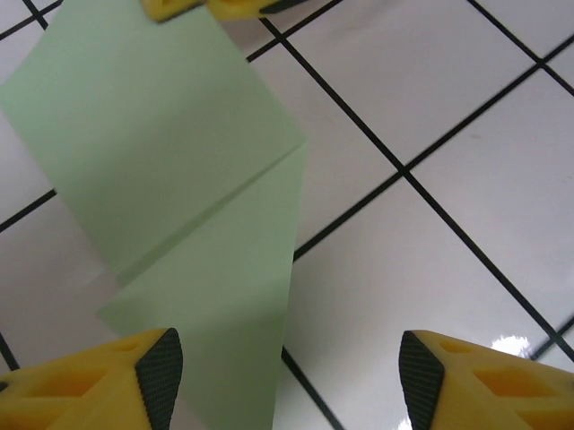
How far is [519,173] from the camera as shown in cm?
17.5

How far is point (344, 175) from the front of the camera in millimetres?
177

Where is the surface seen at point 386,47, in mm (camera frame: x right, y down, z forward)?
(55, -94, 194)

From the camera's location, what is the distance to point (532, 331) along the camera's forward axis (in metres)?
0.16

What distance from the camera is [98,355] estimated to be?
75 mm

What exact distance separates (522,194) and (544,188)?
12 mm

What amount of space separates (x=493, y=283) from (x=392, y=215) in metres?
0.06

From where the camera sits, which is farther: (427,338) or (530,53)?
(530,53)

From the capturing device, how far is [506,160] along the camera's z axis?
0.18 meters

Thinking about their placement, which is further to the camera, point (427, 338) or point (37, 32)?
point (37, 32)

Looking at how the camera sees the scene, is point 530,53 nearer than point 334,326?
No

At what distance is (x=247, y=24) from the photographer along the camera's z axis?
19.9 centimetres

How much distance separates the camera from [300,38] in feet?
0.64

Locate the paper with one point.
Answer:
(153, 152)

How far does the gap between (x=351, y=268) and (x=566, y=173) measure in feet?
0.39

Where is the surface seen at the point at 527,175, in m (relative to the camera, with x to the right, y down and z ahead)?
(0.121, -0.021, 0.175)

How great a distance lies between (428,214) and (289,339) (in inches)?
3.49

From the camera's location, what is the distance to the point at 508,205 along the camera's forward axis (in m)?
0.17
